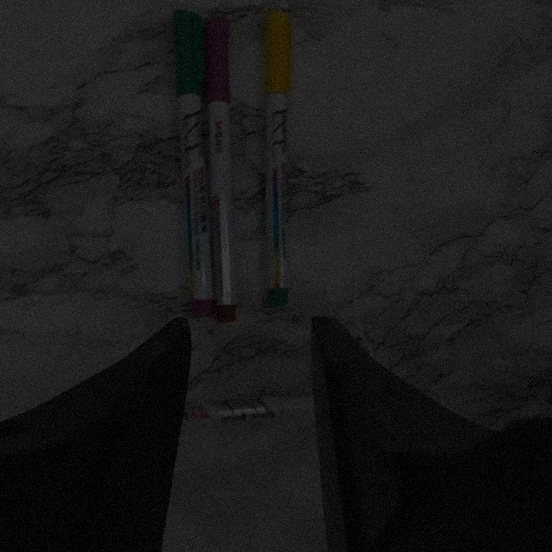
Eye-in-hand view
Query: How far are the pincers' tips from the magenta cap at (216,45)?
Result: The distance from the fingertips to the magenta cap at (216,45) is 0.154 metres.
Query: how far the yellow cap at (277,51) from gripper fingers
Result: The distance from the fingertips to the yellow cap at (277,51) is 0.160 metres.
